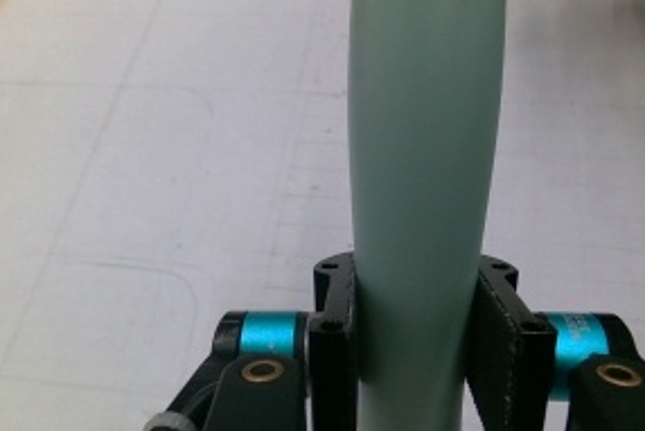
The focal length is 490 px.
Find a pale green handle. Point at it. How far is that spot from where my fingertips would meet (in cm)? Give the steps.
Where the fingertips would meet: at (405, 303), depth ≈ 11.4 cm
Pale green handle: at (425, 41), depth ≈ 7.4 cm
Forward = object depth − fingertip depth = 7.4 − 11.4 = -4.0 cm
Right of the fingertips ≈ 0.0 cm
Down from the fingertips ≈ -4.2 cm
Total distance = √(forward² + right² + down²) = √((-4.0)² + 0.0² + (-4.2)²) = 5.8 cm
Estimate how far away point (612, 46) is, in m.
0.322
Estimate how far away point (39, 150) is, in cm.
31.8
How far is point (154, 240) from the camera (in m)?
0.283
